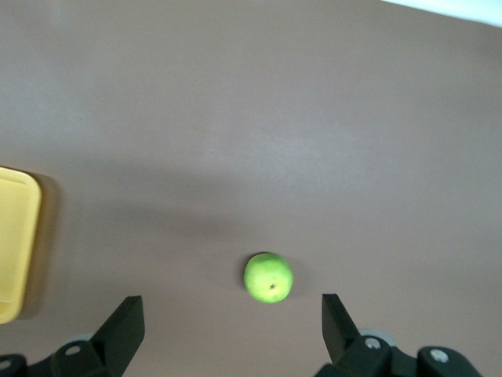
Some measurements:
Query: Estimate how far the green apple sits to the left or right of the gripper tips. Round it.
Result: Should be 4 cm to the right.
Query: Report the distance the green apple lies ahead of the fingertips along the gripper's heading. Round it.
Result: Roughly 29 cm.
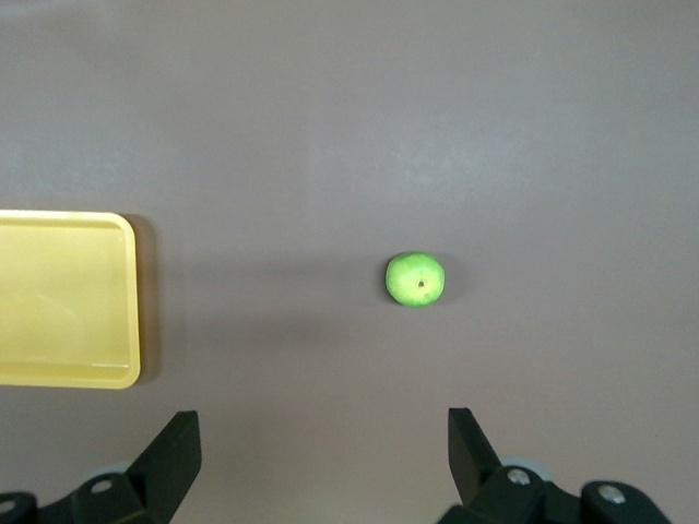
Query: Estimate how far the apple sits to the left or right of the gripper tips. Round it.
Result: Should be 10 cm to the right.
Query: Report the distance the apple lies ahead of the fingertips along the gripper's heading. Round it.
Result: Roughly 38 cm.
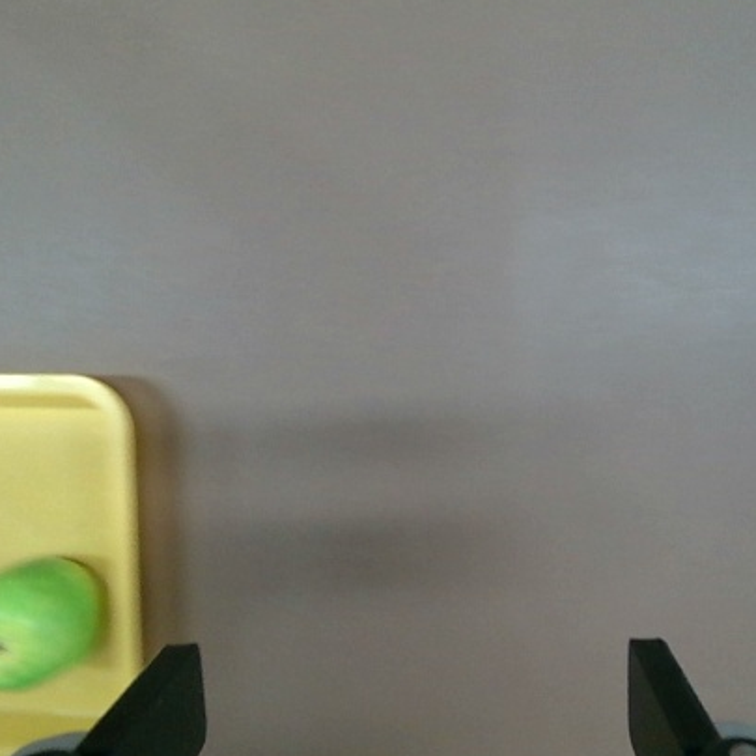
Query: Estimate how far the apple sits to the left or right of the gripper tips. Round it.
Result: Should be 24 cm to the left.
Query: Report the distance the apple lies ahead of the fingertips along the gripper's heading. Round it.
Result: Roughly 25 cm.
